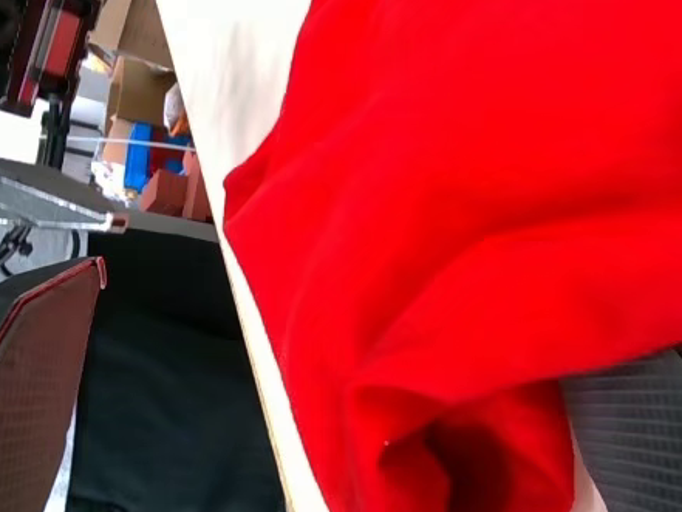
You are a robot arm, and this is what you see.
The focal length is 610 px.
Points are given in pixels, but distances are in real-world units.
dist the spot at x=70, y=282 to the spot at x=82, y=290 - 0.5 cm
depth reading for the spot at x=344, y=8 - 17.2 cm
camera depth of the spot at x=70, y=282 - 8.6 cm
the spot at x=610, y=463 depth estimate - 8.2 cm
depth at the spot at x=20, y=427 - 6.8 cm
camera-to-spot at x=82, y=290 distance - 9.1 cm
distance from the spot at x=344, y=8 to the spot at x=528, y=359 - 13.0 cm
